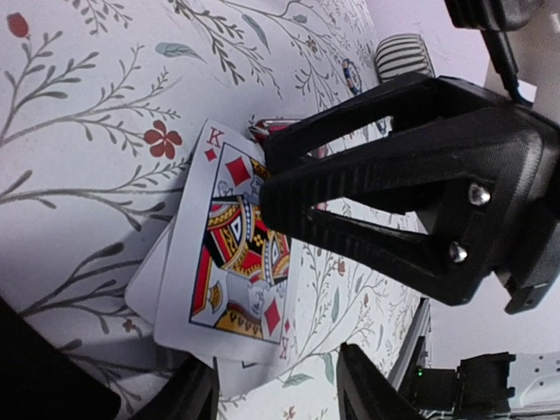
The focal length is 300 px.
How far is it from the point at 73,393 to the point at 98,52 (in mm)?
99

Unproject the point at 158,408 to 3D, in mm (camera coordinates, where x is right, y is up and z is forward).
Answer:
(-28, -47, 55)

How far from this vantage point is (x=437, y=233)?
0.290ft

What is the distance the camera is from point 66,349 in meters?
0.058

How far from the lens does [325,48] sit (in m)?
0.224

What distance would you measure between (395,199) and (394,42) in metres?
0.325

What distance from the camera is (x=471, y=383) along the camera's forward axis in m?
0.270

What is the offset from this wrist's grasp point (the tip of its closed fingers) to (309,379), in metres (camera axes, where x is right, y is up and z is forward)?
(0.017, -0.045, 0.054)

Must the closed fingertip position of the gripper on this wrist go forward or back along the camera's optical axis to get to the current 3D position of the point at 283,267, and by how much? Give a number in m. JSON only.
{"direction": "forward", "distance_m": 0.027}

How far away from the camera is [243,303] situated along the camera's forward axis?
0.320ft

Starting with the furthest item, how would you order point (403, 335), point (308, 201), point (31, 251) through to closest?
1. point (403, 335)
2. point (308, 201)
3. point (31, 251)

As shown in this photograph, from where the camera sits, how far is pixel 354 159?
7.5 centimetres

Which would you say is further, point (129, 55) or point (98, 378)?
point (129, 55)

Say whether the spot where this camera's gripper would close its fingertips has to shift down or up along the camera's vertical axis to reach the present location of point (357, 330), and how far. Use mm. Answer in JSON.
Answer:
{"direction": "down", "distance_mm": 42}

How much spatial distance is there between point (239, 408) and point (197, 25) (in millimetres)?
163

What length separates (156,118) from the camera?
0.092m

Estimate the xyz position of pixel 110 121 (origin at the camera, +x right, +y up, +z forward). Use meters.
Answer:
(-0.050, 0.026, 0.078)

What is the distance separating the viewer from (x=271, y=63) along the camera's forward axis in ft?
0.504

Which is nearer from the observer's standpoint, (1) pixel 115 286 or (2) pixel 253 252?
(1) pixel 115 286

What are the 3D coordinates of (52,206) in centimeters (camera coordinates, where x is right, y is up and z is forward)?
(-5.8, 0.0, 6.2)

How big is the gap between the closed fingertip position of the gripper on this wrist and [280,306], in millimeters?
24

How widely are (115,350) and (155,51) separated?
0.100 m

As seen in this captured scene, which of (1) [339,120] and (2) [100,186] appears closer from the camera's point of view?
(2) [100,186]

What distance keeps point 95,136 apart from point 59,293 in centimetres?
4.5

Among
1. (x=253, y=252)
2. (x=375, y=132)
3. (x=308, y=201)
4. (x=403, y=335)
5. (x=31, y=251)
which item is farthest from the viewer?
(x=403, y=335)

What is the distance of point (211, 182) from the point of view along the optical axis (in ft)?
0.330

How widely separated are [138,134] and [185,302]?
0.176 ft
